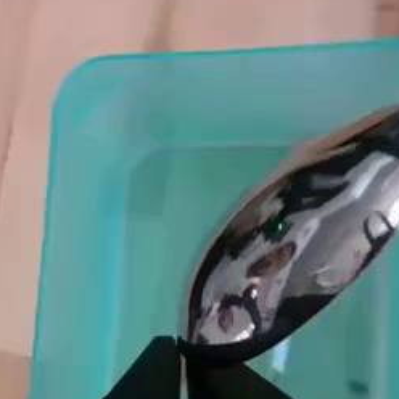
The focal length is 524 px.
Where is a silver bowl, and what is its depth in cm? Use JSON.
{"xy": [317, 269], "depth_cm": 8.8}
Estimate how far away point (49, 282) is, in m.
0.24
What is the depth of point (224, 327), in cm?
9.0
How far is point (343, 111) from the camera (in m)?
0.22
